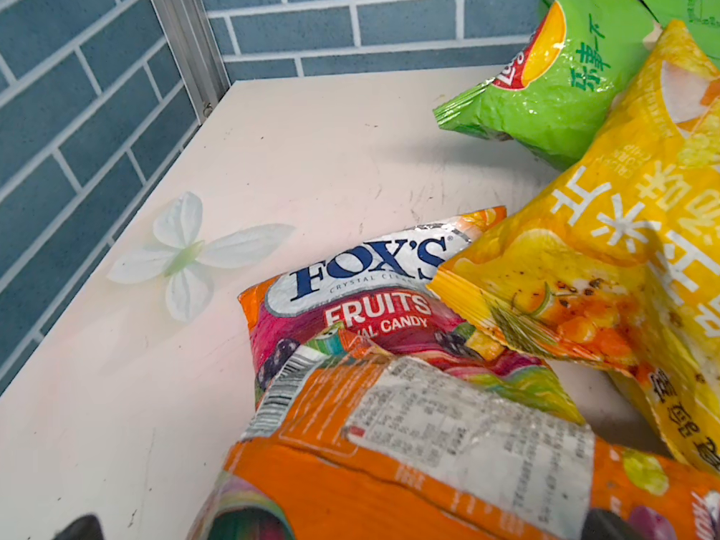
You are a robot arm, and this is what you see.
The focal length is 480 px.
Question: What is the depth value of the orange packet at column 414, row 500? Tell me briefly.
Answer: From the lens, the orange packet at column 414, row 500 is about 10.8 cm away.

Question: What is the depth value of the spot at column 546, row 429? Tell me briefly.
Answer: From the lens, the spot at column 546, row 429 is about 13.0 cm away.

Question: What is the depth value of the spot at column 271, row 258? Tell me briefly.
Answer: From the lens, the spot at column 271, row 258 is about 28.6 cm away.

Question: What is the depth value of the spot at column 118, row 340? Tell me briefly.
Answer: From the lens, the spot at column 118, row 340 is about 26.5 cm away.

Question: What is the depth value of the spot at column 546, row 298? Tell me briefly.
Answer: From the lens, the spot at column 546, row 298 is about 18.2 cm away.

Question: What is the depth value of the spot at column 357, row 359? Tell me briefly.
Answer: From the lens, the spot at column 357, row 359 is about 15.2 cm away.

